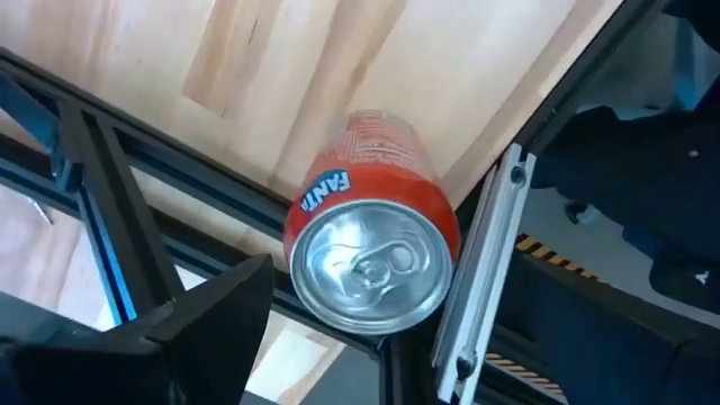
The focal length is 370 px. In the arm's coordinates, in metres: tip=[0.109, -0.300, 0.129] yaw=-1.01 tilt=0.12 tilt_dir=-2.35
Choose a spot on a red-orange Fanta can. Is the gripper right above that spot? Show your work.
Red-orange Fanta can: at (371, 240)
Where the gripper would land: (392, 244)
Gap right in the image ≈ -0.007 m
Gap up in the image ≈ 0.001 m
Image right, in the arm's axes = (cos(yaw), sin(yaw)) = (cos(-1.01), sin(-1.01)) = (0.532, -0.847)
Image up, in the arm's axes = (-sin(yaw), cos(yaw)) = (0.847, 0.532)
Move = gap right * image right + gap up * image up = -0.007 * (0.532, -0.847) + 0.001 * (0.847, 0.532) = (-0.003, 0.006) m
Goal = tip + move = (0.109, -0.300) + (-0.003, 0.006) = (0.106, -0.294) m
Length of the move = sqrt((-0.003)^2 + 0.006^2) = 0.007 m
Lined up (within 0.02 m)? 0.007 < 0.02, so yes
